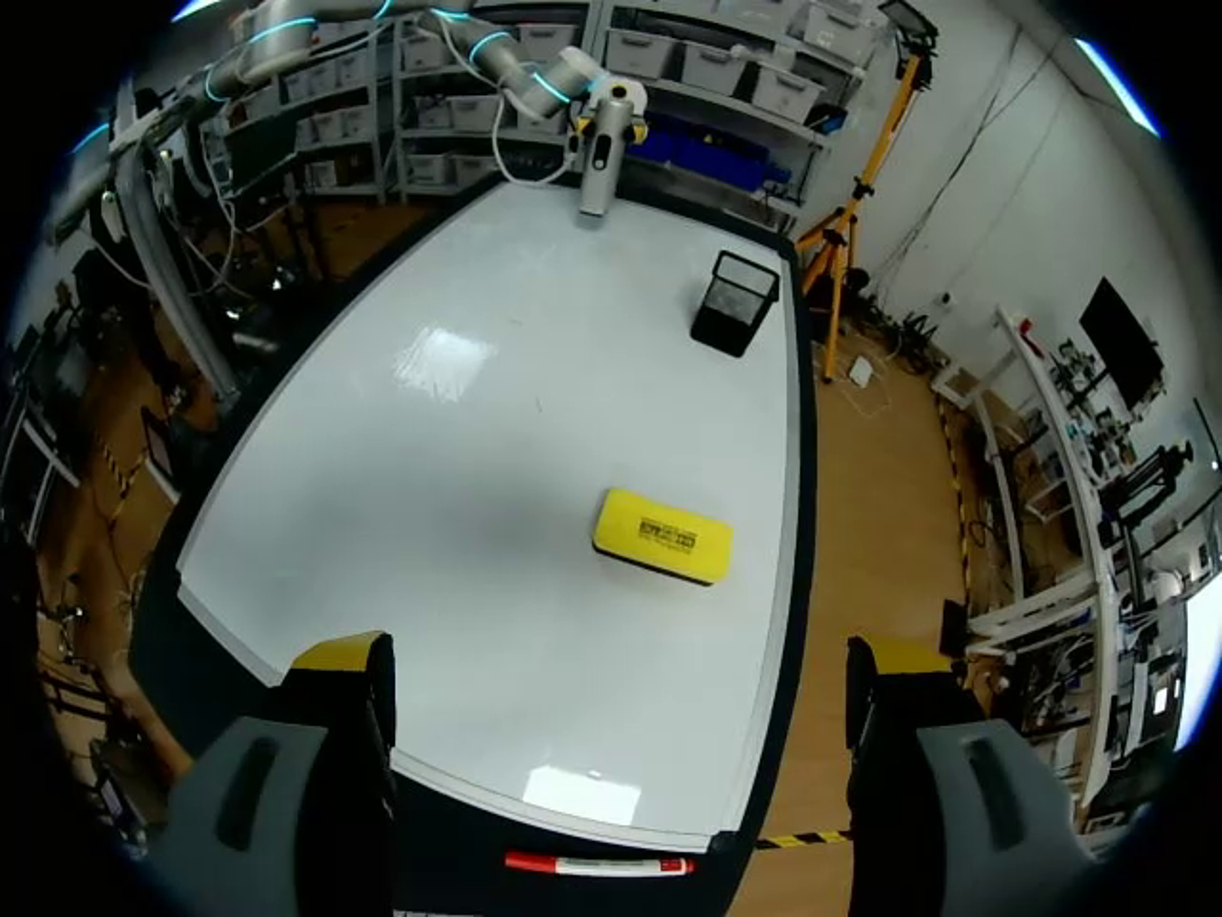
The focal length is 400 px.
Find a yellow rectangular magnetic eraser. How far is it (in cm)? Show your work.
Position in the image: (655, 535)
Edges: (600, 517), (729, 559)
Apparent span = sqrt((729 - 600)^2 + (559 - 517)^2) = 136 px
Actual span: about 10.8 cm
Distance from the camera = focal length * actual span / apparent span = 400 * 10.8 / 136 = 31.8 cm
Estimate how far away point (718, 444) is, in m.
0.397
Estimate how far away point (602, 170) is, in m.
0.448
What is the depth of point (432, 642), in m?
0.260
